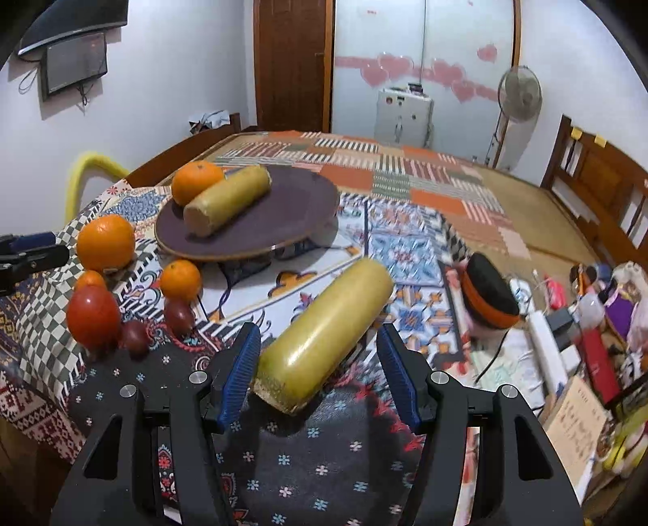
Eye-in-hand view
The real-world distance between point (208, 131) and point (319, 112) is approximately 171.1 centimetres.
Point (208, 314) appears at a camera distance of 16.8 centimetres.
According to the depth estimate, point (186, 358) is 14.0 centimetres from the camera.
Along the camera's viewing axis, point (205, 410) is 5.9 centimetres out.
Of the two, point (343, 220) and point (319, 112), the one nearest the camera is point (343, 220).
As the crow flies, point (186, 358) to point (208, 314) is 3.8 centimetres.
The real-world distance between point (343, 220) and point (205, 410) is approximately 22.8 centimetres.
